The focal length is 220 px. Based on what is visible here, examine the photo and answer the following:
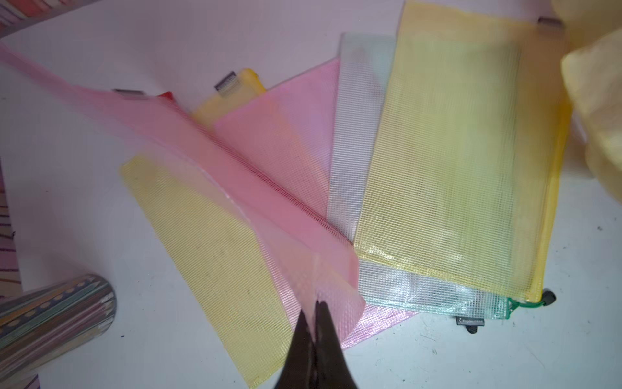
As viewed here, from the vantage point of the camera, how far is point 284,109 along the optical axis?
0.990ft

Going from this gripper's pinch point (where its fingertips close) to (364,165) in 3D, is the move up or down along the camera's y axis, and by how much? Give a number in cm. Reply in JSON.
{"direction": "up", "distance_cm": 8.3}

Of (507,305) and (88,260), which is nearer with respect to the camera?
(507,305)

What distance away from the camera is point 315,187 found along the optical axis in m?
0.293

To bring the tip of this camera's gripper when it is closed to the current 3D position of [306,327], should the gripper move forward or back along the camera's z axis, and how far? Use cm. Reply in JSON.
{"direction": "back", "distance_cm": 1.8}

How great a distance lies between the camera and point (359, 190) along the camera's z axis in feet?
0.946

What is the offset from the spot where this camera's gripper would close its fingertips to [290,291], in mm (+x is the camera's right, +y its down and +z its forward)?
(-28, 74, 194)

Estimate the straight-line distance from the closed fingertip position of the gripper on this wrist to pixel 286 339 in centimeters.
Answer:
23.5

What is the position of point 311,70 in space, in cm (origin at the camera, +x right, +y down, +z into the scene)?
(0.1, -15.8, 30.2)

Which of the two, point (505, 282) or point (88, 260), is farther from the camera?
point (88, 260)

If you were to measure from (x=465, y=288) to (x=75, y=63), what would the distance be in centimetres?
62.8

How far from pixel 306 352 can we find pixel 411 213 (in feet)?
0.831

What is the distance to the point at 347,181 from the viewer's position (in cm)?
29.0

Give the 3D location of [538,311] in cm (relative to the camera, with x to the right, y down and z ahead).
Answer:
(28.3, 13.9, 26.9)

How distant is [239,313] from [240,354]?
49mm

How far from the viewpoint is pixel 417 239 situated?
280 mm

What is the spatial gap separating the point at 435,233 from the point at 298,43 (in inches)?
12.01

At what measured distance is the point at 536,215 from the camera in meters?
0.273

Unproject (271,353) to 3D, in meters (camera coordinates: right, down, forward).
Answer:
(-0.052, 0.200, 0.287)

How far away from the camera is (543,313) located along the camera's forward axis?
0.881 ft

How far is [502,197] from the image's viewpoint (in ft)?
0.906

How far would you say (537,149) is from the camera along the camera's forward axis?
10.91 inches

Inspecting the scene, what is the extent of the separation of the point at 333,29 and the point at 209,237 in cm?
32.2

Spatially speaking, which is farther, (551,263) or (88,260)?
(88,260)

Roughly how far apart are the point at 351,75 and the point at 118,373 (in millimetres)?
503
